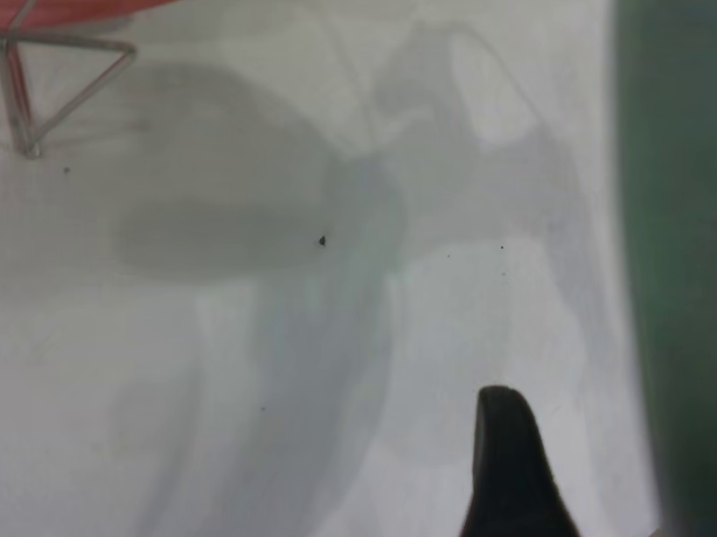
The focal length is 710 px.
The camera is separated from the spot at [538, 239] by 0.483 m.
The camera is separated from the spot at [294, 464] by 0.319 m.
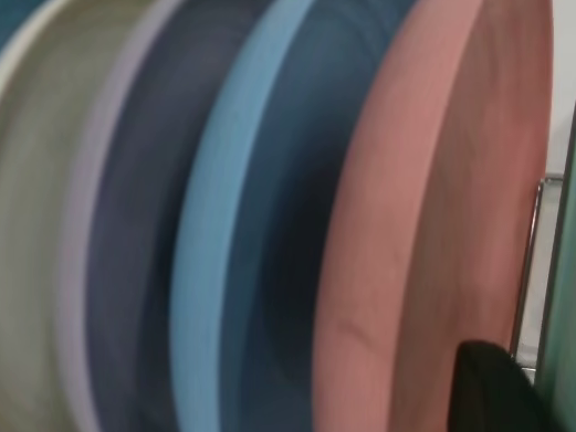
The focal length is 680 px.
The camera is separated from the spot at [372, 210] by 0.137 m.
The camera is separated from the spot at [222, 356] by 0.159 m.
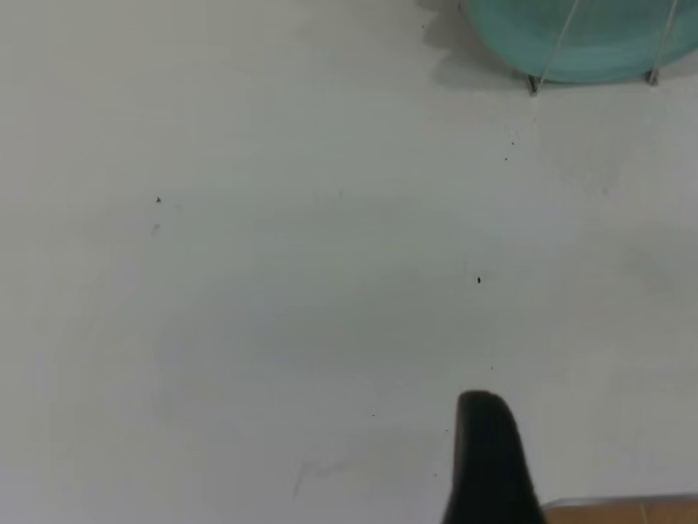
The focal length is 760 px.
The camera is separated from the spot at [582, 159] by 0.508 m.
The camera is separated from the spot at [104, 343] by 0.458 m.
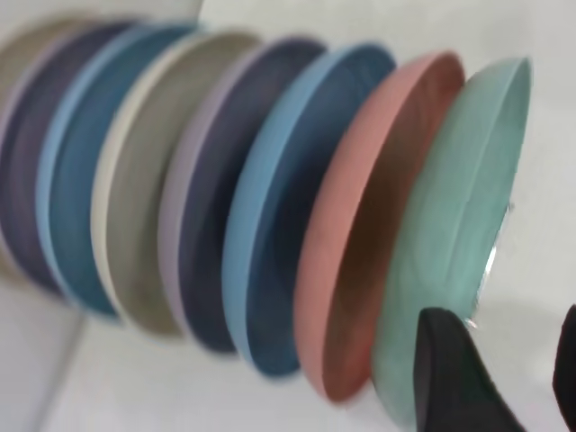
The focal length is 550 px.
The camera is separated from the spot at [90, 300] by 0.298 m.
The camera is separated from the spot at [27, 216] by 0.300 m.
